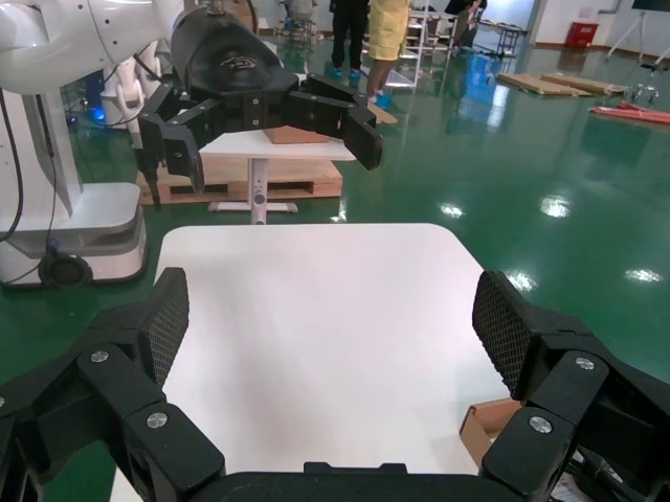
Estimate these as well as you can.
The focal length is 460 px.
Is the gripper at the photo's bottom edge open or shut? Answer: The gripper is open, with its two fingers wide apart.
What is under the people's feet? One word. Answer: Floor
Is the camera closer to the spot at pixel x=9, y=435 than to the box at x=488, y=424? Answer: yep
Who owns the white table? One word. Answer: Unknown
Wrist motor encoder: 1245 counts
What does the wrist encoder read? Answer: The wrist motor encoder reads 1245 counts.
